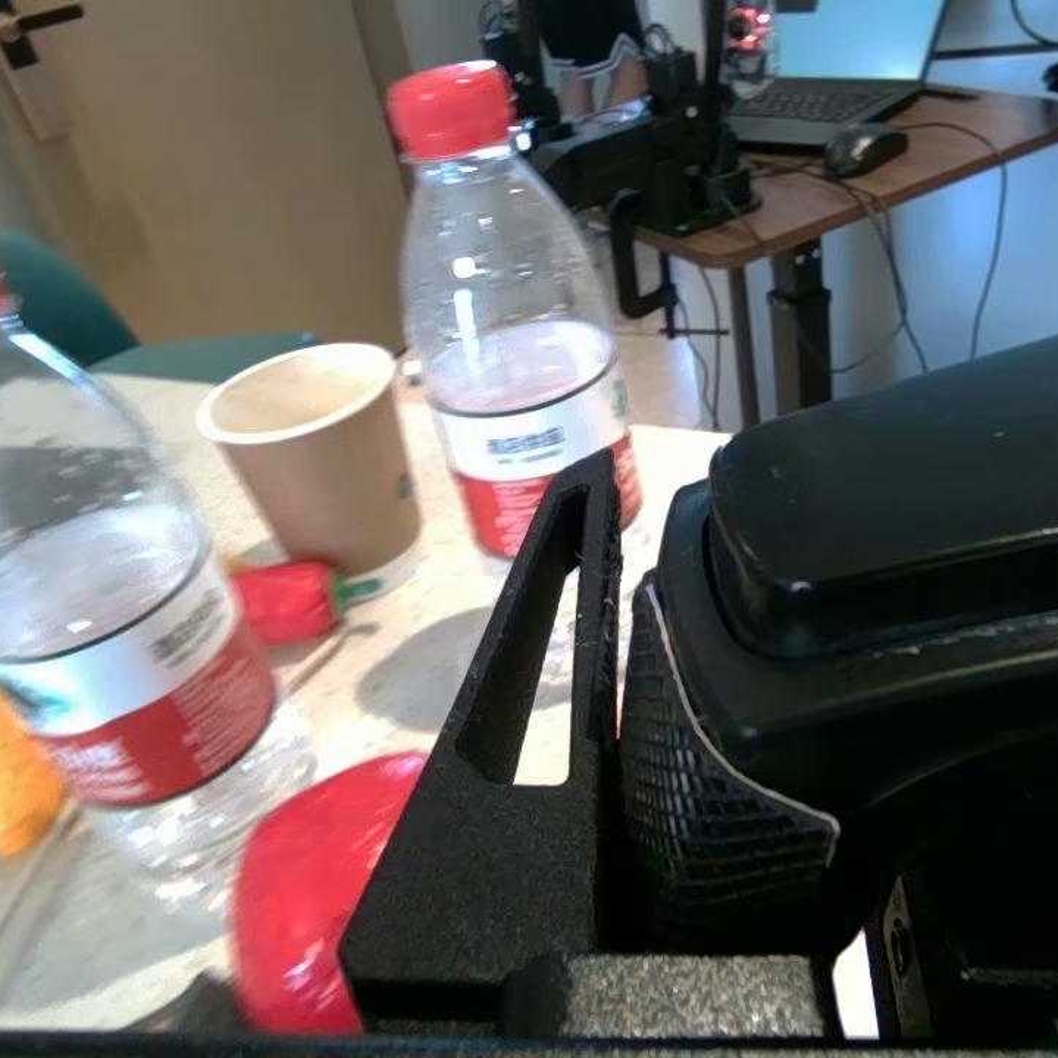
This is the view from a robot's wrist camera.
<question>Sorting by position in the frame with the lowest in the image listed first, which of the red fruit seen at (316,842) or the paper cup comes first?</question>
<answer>the red fruit</answer>
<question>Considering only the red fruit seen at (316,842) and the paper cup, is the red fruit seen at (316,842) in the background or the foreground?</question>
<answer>the foreground</answer>
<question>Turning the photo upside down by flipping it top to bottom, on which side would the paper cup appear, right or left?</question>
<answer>left</answer>
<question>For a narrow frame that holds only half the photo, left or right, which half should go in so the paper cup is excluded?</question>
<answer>right</answer>
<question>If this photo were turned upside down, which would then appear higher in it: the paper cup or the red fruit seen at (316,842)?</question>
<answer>the red fruit</answer>
